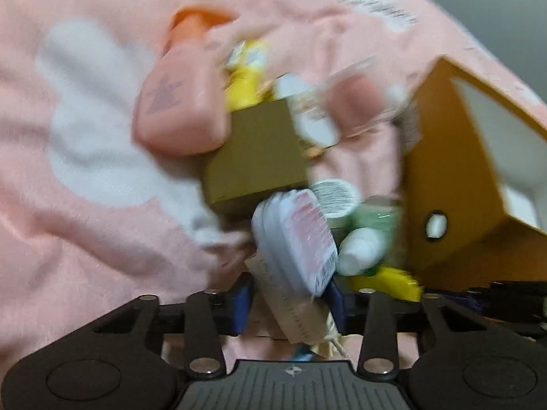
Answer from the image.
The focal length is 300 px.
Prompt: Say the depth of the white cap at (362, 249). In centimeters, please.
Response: Maybe 14.8 centimeters.

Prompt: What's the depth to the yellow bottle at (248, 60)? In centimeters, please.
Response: About 21.2 centimeters.

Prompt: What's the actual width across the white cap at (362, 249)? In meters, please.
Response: Close to 0.022 meters.

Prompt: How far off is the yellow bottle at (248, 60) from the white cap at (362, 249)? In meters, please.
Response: It comes to 0.169 meters.

